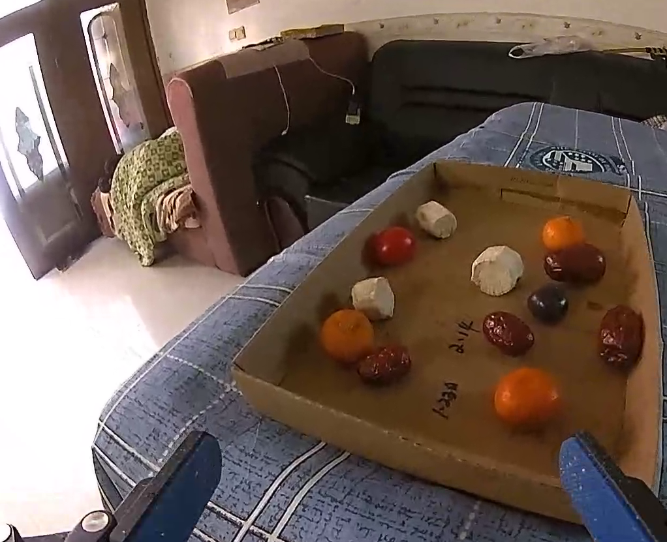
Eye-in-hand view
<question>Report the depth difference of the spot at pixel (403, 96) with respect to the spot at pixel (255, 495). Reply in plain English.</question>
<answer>by 56.0 inches</answer>
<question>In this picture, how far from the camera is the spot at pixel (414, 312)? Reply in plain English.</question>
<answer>Somewhere near 10.3 inches.</answer>
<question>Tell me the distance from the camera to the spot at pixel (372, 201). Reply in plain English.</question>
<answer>Roughly 16.1 inches.</answer>
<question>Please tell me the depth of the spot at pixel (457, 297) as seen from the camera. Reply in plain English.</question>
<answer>10.5 inches, roughly.</answer>
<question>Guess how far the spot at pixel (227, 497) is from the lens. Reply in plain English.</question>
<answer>I'd say 6.5 inches.</answer>
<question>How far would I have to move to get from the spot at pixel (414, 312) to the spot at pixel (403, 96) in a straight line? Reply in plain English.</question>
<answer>Around 61.1 inches.</answer>
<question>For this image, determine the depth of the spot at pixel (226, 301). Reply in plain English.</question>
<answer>Around 12.2 inches.</answer>
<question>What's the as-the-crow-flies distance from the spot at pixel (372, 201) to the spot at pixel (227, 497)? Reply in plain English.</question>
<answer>The distance is about 12.4 inches.</answer>
